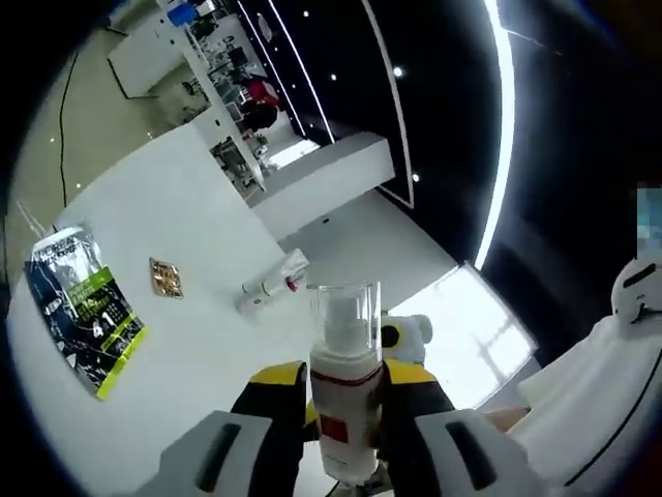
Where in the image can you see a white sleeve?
[610,392]

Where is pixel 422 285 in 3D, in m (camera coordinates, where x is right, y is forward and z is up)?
(1.125, 2.857, -0.315)

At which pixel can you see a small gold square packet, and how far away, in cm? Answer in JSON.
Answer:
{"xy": [167, 278], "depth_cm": 25.5}

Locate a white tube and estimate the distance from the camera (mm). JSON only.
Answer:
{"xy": [271, 292], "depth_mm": 444}

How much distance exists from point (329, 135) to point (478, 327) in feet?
16.16

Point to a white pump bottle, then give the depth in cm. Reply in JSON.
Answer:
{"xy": [347, 409], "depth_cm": 8.3}

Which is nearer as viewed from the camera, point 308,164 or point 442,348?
point 442,348

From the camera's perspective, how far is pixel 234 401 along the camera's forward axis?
24.8 centimetres

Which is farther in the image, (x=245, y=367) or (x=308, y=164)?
(x=308, y=164)

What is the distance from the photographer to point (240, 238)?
27.13 inches

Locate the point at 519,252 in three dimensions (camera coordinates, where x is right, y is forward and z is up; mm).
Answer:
(2106, 1936, 121)

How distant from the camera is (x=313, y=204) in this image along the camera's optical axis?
297.6 cm

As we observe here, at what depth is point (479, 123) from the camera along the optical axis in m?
1.54

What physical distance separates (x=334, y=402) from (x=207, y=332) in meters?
0.30

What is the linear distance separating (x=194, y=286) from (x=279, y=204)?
8.612 feet

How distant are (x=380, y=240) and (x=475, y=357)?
2.24 m

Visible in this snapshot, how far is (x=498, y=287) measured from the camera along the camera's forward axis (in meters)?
2.55

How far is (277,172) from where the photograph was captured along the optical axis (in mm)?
3003

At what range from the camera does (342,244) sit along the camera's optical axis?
11.614ft

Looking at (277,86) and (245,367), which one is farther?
(277,86)

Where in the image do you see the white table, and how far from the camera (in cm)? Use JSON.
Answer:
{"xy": [198, 227], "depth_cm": 42.7}

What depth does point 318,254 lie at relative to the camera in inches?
139.77
